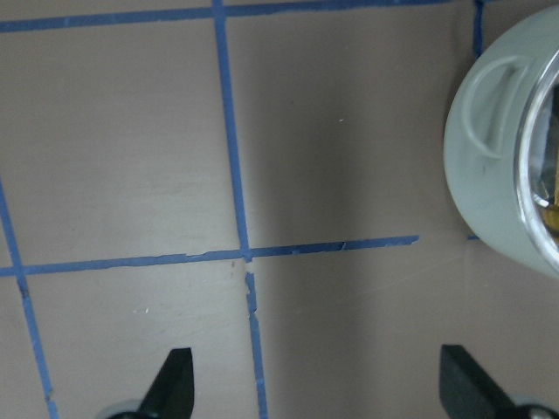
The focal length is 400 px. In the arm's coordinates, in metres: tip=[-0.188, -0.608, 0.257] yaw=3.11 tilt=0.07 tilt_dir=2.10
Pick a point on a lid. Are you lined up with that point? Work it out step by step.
Lid: at (544, 222)
Spot straight below the gripper: (285, 222)
Gap right in the image ≈ 0.187 m
Gap up in the image ≈ 0.020 m
Image right, in the arm's axes = (cos(yaw), sin(yaw)) = (cos(3.11), sin(3.11)) = (-1.000, 0.032)
Image up, in the arm's axes = (-sin(yaw), cos(yaw)) = (-0.032, -1.000)
Move = gap right * image right + gap up * image up = 0.187 * (-1.000, 0.032) + 0.020 * (-0.032, -1.000) = (-0.188, -0.014) m
Goal = tip + move = (-0.188, -0.608) + (-0.188, -0.014) = (-0.376, -0.622) m
Distance to move = sqrt((-0.188)^2 + (-0.014)^2) = 0.189 m
Lined up (within 0.02 m)? 0.189 >= 0.02, so no
